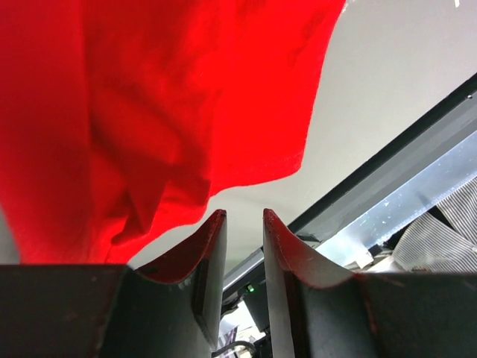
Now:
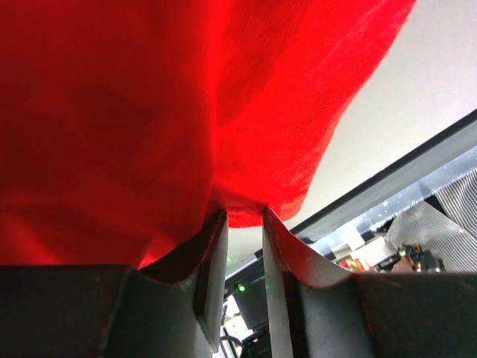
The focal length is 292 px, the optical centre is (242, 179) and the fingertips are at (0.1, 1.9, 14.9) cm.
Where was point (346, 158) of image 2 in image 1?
[340, 126]
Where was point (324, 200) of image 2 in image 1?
[322, 186]
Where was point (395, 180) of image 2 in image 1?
[392, 169]
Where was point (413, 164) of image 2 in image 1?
[406, 152]
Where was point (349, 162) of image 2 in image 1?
[344, 133]
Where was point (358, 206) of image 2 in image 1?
[359, 200]
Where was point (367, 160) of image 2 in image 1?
[360, 135]
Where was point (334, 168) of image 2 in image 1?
[329, 139]
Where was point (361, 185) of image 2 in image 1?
[358, 171]
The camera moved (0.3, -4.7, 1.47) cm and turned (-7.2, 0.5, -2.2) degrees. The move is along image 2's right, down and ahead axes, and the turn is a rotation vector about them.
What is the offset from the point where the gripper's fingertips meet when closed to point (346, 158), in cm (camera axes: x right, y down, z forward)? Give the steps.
Same point in image 1: (340, 126)
Lens distortion: small
With the camera's turn undone = (340, 126) rotated by (7.2, -0.5, 2.2) degrees = (343, 91)
Shift in y = 91 - 158 = -67 px
Pixels from centre = 91 - 179 = -88 px
Depth = (focal length * move down - pixels from centre * move ahead) / shift = (292 * (-4.7) - (-88) * 1.47) / (-67) = (-1372.4 - (-129.36)) / (-67) = -1243.04 / (-67) = 18.6 cm
Right of the camera = (x - centre x) * depth / focal length = (346 - 242) * 18.6 / 292 = 6.6 cm
Down from the camera = (y - centre y) * depth / focal length = (158 - 179) * 18.6 / 292 = -1.3 cm
Offset = (right, down, depth) - fingertips = (6.6, -1.3, 18.6) - (0.1, 1.9, 14.9) = (6.5, -3.2, 3.7) cm
Between the fingers? no
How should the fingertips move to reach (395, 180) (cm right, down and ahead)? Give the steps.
Same point in image 1: (392, 169)
Lens distortion: small
With the camera's turn undone = (392, 169) rotated by (7.2, -0.5, 2.2) degrees = (391, 138)
Shift in y = 138 - 180 = -42 px
Pixels from centre = 138 - 179 = -41 px
Depth = (focal length * move down - pixels from centre * move ahead) / shift = (292 * (-4.7) - (-41) * 1.47) / (-42) = (-1372.4 - (-60.27)) / (-42) = -1312.13 / (-42) = 31.2 cm
Right of the camera ≈ 16.5 cm
Down from the camera ≈ 0.1 cm
Offset = (right, down, depth) - fingertips = (16.5, 0.1, 31.2) - (0.1, 1.9, 14.9) = (16.4, -1.8, 16.3) cm
Between the fingers? no
